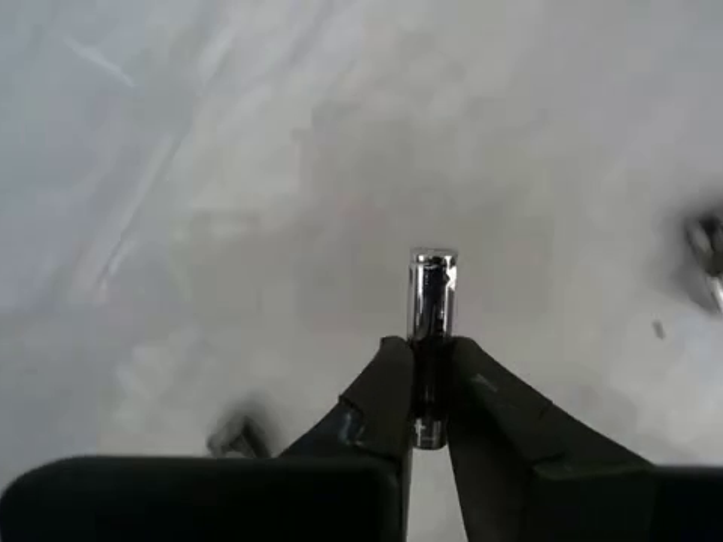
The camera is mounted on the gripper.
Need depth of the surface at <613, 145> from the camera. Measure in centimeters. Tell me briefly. The camera sees the surface at <613, 145> at a depth of 13.1 cm.
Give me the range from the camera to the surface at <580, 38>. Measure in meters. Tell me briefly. The surface at <580, 38> sits 0.124 m from the camera.
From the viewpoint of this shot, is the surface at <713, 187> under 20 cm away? Yes.
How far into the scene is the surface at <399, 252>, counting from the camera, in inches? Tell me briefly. The distance from the camera to the surface at <399, 252> is 5.4 in.
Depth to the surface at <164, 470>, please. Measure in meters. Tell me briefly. The camera is separated from the surface at <164, 470> by 0.035 m.
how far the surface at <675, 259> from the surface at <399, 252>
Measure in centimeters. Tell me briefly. The distance from the surface at <675, 259> to the surface at <399, 252> is 8.0 cm.
